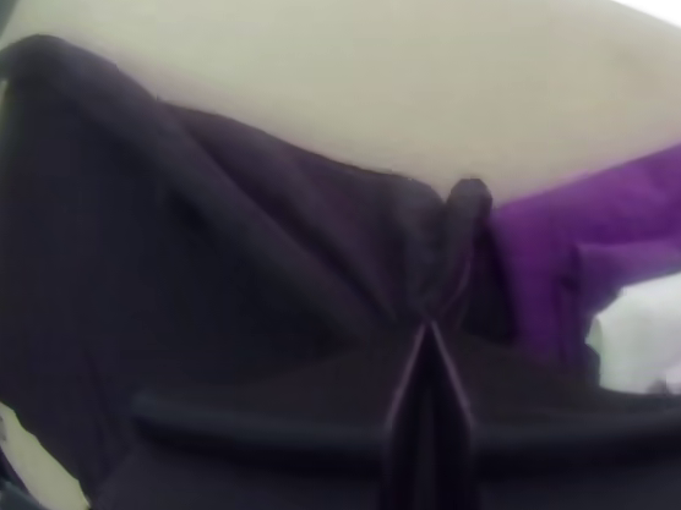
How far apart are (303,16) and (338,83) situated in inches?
2.50

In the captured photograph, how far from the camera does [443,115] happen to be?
221mm

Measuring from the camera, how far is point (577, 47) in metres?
0.191

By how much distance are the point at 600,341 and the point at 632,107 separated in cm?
14.7

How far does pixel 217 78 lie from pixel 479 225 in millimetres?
219

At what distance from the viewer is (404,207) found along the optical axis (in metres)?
0.189

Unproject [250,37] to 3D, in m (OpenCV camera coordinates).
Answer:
(-0.072, -0.152, 0.270)

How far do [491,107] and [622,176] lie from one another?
8.3 cm

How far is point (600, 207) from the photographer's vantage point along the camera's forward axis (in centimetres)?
15.7

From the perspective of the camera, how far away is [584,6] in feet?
0.613

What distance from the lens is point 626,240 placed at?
0.147 meters

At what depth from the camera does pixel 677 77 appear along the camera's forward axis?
16.8cm

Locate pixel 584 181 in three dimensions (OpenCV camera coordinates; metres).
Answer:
(0.112, -0.033, 0.168)

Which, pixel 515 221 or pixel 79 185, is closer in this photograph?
pixel 515 221

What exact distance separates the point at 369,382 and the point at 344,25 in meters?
0.246

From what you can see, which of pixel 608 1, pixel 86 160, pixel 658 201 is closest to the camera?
pixel 658 201

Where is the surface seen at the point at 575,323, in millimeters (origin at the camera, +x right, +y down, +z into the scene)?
(96, 31, 155)

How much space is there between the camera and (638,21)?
0.175m

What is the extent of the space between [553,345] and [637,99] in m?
0.148

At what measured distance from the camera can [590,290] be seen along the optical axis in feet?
0.477

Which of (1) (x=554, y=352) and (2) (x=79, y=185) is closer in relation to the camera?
(1) (x=554, y=352)

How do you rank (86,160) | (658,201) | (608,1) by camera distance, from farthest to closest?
(86,160) > (608,1) > (658,201)

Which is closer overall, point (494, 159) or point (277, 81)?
point (494, 159)
